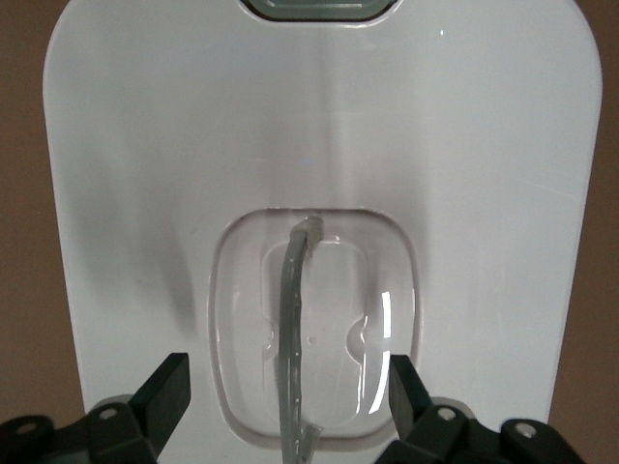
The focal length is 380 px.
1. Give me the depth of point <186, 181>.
16.1 cm
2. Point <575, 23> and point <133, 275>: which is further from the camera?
Point <133, 275>
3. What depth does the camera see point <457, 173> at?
15.5 cm
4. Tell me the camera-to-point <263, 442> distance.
19.3 cm
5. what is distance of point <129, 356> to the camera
18.4 cm
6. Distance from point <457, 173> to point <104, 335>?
18.0 cm
